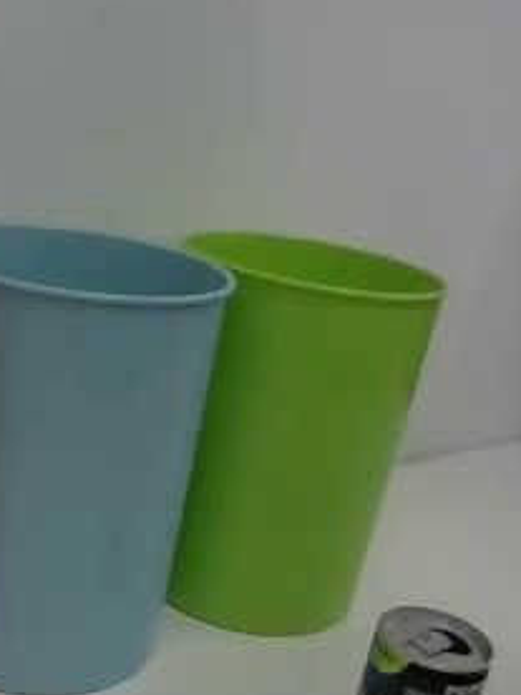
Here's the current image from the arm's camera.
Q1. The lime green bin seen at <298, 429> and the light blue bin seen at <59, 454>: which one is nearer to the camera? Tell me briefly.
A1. Going with the light blue bin.

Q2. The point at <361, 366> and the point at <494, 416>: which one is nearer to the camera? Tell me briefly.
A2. Going with the point at <361, 366>.

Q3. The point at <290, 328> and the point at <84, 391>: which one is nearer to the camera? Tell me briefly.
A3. Going with the point at <84, 391>.

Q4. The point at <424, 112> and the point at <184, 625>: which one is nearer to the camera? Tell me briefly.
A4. Going with the point at <184, 625>.

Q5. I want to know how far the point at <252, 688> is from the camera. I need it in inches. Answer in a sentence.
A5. That's 21.5 in.

